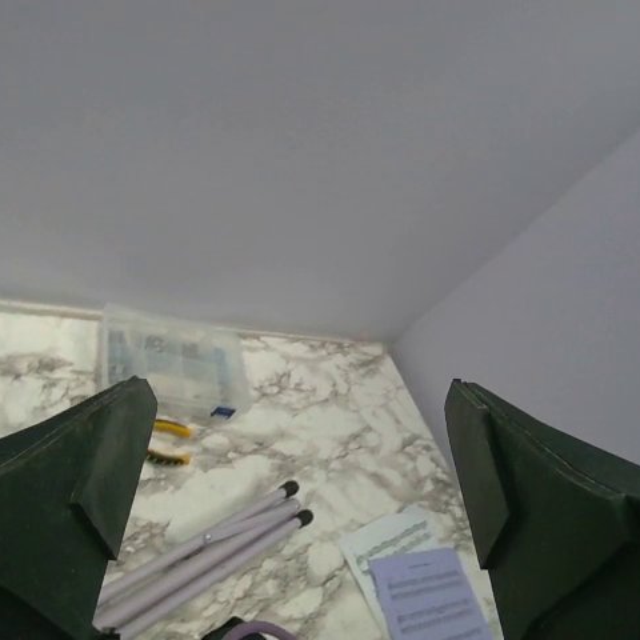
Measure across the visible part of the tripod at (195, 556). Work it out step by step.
Physical size ≈ 5.6 cm
Edge pixels: (187, 541), (211, 584)
Apparent size = √((211 − 187)² + (584 − 541)²) = 49 px
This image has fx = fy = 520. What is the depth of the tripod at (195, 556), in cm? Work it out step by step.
Distance = focal length × physical size ÷ apparent size = 520 × 5.6 ÷ 49 = 59.4 cm
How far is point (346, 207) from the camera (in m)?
0.743
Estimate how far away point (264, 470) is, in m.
0.723
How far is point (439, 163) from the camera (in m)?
0.739
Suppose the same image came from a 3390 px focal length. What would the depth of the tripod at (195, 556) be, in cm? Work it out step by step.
Distance = focal length × physical size ÷ apparent size = 3390 × 5.6 ÷ 49 = 387.4 cm
